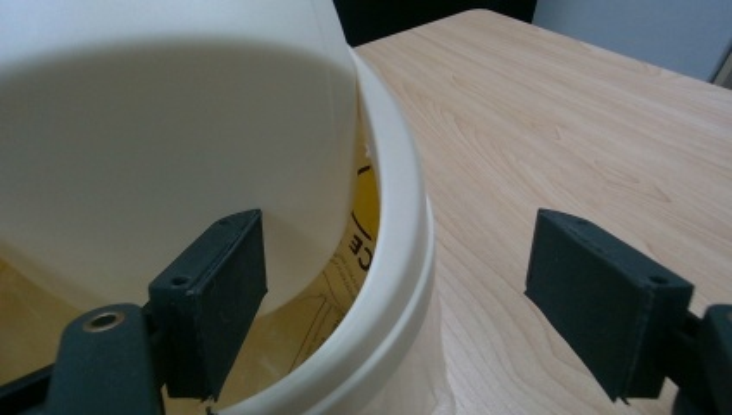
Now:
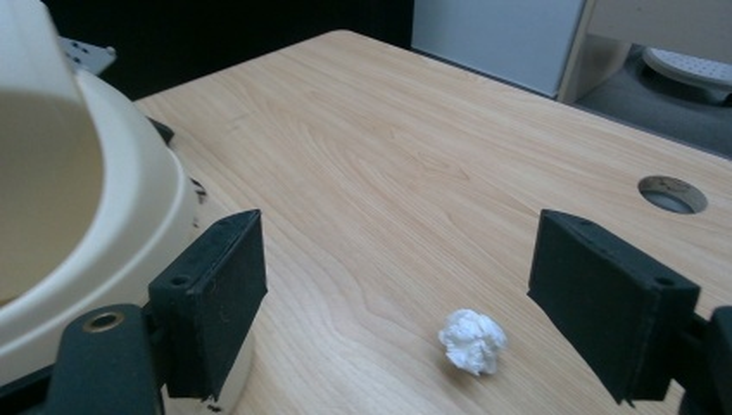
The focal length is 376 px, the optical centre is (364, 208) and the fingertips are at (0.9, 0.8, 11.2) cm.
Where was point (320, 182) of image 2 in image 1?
[476, 184]
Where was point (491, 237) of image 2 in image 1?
[716, 284]
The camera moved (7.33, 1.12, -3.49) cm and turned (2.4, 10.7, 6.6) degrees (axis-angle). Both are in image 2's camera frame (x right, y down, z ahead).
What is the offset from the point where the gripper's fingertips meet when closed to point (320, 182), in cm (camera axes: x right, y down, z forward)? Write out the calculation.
Match in image 1: (476, 184)
Lens distortion: small
Without the rotation = (476, 184) rotated by (-2.4, -10.7, -6.6) degrees = (400, 192)
Shift in x = 400 - 320 = 80 px
Pixels from centre = 400 - 364 = 36 px
Depth = (focal length · move right - pixels from centre · move ahead) / shift = (376 · 7.33 - 36 · (-3.49)) / 80 = (2756.08 - (-125.64)) / 80 = 2881.72 / 80 = 36.0 cm
Right of the camera = (x - centre x) · depth / focal length = (320 - 364) · 36.0 / 376 = -4.2 cm
Down from the camera = (y - centre y) · depth / focal length = (182 - 208) · 36.0 / 376 = -2.5 cm
From the fingertips = (right, down, depth) - fingertips = (-4.2, -2.5, 36.0) - (0.9, 0.8, 11.2) = (-5.1, -3.3, 24.8) cm
Between the fingers? no
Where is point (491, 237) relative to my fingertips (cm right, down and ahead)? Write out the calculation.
Match in image 1: (716, 284)
Lens distortion: small
Without the rotation = (716, 284) rotated by (-2.4, -10.7, -6.6) degrees = (611, 257)
Shift in x = 611 - 491 = 120 px
Pixels from centre = 611 - 364 = 247 px
Depth = (focal length · move right - pixels from centre · move ahead) / shift = (376 · 7.33 - 247 · (-3.49)) / 120 = (2756.08 - (-862.03)) / 120 = 3618.11 / 120 = 30.2 cm
Right of the camera = (x - centre x) · depth / focal length = (491 - 364) · 30.2 / 376 = 10.2 cm
Down from the camera = (y - centre y) · depth / focal length = (237 - 208) · 30.2 / 376 = 2.3 cm
From the fingertips = (right, down, depth) - fingertips = (10.2, 2.3, 30.2) - (0.9, 0.8, 11.2) = (9.3, 1.5, 19.0) cm
Between the fingers? no
